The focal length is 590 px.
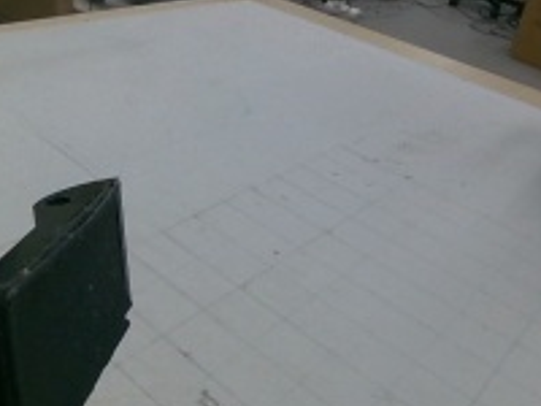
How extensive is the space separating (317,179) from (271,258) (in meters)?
0.075

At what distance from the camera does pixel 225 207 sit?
0.286 meters

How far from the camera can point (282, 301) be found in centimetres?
23.5

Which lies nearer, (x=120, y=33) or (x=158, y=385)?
(x=158, y=385)

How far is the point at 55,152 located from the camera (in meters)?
0.309

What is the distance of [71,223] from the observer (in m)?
0.083

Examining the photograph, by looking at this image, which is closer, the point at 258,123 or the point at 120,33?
the point at 258,123

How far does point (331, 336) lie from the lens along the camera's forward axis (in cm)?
22.2

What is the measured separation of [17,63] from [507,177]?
1.068 ft

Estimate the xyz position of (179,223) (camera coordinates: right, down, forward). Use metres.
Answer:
(-0.041, 0.009, 0.270)

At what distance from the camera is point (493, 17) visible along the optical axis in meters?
3.344

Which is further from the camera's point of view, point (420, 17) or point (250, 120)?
point (420, 17)

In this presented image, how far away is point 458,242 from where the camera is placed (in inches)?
11.23

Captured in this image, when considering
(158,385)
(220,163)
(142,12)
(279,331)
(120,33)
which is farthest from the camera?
(142,12)

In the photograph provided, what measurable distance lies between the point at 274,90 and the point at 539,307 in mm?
236

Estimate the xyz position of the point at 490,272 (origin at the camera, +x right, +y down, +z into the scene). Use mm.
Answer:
(102, 32, 269)

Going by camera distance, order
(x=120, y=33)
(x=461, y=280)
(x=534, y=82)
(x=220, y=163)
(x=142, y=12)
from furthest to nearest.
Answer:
(x=534, y=82), (x=142, y=12), (x=120, y=33), (x=220, y=163), (x=461, y=280)

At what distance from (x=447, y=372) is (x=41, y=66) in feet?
1.066

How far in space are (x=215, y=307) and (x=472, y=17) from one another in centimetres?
347.0

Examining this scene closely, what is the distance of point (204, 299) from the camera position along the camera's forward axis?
0.232 meters

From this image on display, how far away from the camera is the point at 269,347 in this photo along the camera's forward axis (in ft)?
0.704

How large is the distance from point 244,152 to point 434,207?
0.108m

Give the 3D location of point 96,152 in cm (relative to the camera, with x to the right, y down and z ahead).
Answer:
(-9.2, -2.7, 31.3)
